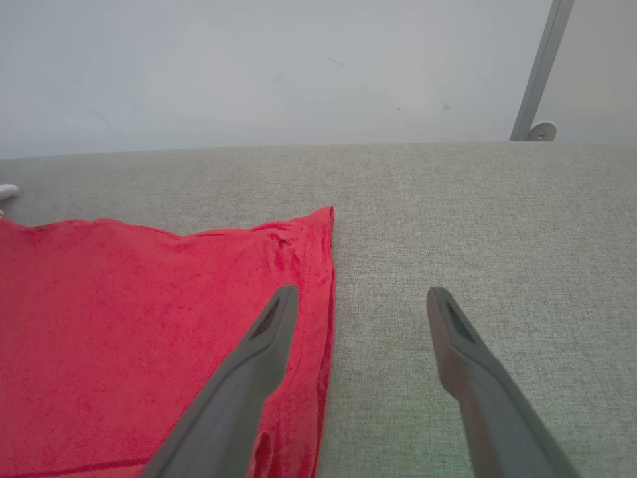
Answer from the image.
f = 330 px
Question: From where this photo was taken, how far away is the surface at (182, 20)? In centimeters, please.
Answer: It's roughly 39.8 cm from the lens.

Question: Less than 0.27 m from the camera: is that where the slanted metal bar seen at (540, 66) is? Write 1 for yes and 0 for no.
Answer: 0

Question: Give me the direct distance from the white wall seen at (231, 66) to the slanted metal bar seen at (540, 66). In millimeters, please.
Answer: I'd say 405 mm.

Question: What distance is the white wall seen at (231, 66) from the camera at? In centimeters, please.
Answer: 43.1 cm or so.

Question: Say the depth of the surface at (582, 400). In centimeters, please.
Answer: It's roughly 13.5 cm from the lens.

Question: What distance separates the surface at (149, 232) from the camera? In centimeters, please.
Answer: The camera is 23.2 cm from the surface at (149, 232).

